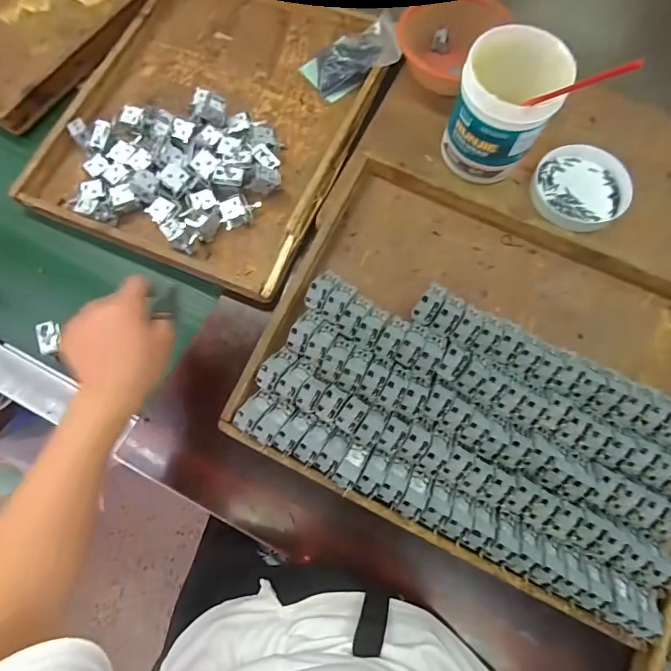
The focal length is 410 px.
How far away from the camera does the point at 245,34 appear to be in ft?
2.135

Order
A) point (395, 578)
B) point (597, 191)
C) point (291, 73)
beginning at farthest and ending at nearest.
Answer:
point (291, 73)
point (597, 191)
point (395, 578)

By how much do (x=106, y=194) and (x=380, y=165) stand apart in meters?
0.372

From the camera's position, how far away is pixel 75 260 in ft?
1.874

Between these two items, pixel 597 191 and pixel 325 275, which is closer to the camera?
pixel 325 275

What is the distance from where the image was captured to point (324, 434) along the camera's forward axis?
1.506 ft

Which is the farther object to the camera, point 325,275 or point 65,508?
point 325,275

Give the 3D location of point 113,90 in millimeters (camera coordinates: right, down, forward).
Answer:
(-334, -368, 617)

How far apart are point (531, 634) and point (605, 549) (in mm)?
137

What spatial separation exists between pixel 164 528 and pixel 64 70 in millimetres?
1039

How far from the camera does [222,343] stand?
0.537m

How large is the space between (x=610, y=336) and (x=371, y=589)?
399 millimetres

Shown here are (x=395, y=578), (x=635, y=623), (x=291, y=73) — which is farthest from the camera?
(x=291, y=73)

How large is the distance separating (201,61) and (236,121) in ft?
0.488

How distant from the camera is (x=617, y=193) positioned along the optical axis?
0.559m

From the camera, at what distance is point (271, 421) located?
451 mm

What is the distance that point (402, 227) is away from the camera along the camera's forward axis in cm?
53.6

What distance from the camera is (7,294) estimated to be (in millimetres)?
557

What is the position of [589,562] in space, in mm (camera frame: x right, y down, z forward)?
(268, 239, 433)

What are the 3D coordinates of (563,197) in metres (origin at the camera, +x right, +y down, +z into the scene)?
(0.310, -0.188, 0.558)

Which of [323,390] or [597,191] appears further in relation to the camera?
[597,191]

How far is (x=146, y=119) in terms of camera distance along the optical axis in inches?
23.03

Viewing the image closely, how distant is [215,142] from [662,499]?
0.685 metres
